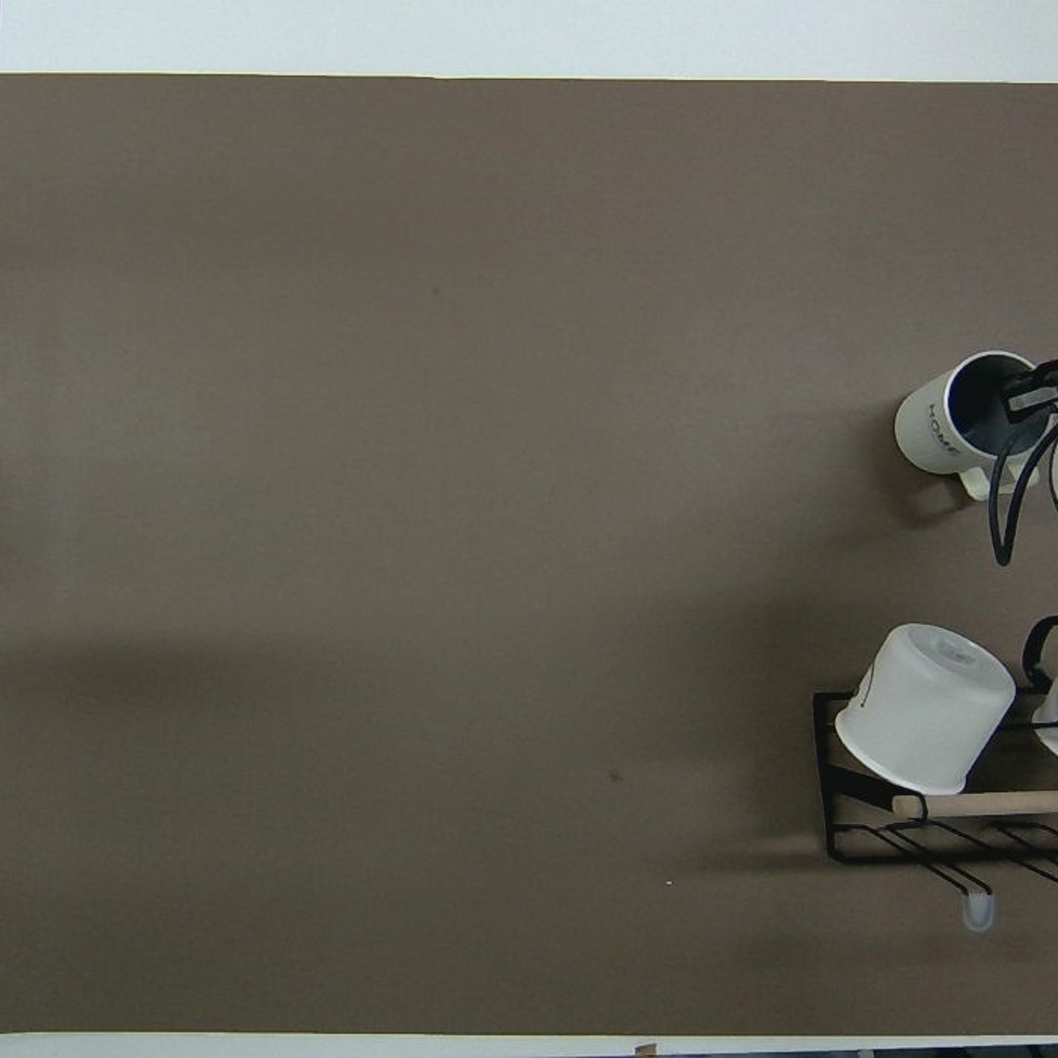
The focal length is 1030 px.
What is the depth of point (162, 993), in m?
0.816
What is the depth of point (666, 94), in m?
0.896
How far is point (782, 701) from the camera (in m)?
0.842
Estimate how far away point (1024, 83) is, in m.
0.896
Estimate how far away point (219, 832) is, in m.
0.832
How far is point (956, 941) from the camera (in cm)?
81.7
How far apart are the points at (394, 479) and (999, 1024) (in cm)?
64.3
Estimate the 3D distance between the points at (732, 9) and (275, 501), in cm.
59.1
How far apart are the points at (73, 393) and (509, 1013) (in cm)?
61.6
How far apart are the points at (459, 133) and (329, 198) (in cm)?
12.5
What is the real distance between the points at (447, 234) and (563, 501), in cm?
24.9
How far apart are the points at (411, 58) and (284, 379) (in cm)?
30.9
